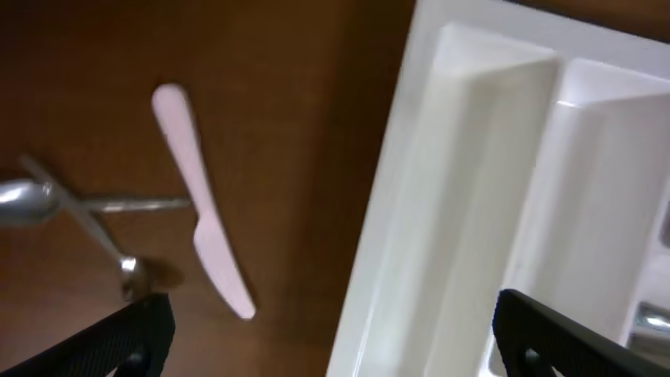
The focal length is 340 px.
Prompt: depth check: pixel 73,97 vs pixel 525,297, which is farther
Response: Pixel 73,97.

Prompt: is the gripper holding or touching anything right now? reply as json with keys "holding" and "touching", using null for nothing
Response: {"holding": null, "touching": null}

Prompt: How far from the camera would you say the pale plastic knife @ 204,246 is?
Response: 24.8 cm.

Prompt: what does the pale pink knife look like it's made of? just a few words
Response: plastic, by the look of it

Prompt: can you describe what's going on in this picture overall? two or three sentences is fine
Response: a pale pinkish knife and a couple of shiny metal utensils, at least one of them a spoon, are lying on a dark brown wooden-looking surface. to the right is a white tray with compartments, with something metallic partly visible at its far edge. two black gripper fingers poke in at the bottom of the view.

